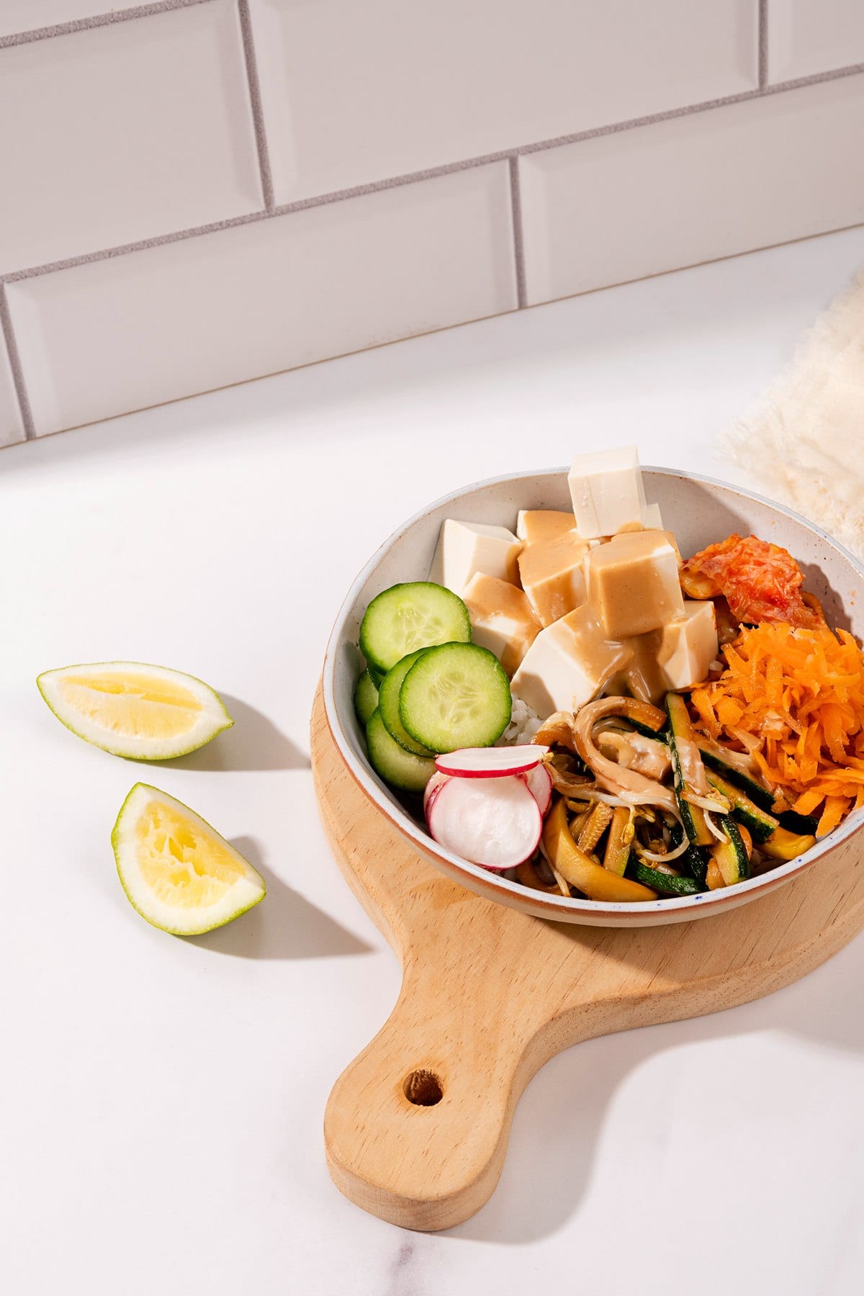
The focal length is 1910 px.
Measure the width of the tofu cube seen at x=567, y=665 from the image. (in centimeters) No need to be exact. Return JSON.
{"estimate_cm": 3}
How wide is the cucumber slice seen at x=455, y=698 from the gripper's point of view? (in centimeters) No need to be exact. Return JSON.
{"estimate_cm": 4}
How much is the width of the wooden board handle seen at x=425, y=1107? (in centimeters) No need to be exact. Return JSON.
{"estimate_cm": 5}
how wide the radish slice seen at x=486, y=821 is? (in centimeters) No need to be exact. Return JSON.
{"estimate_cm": 3}
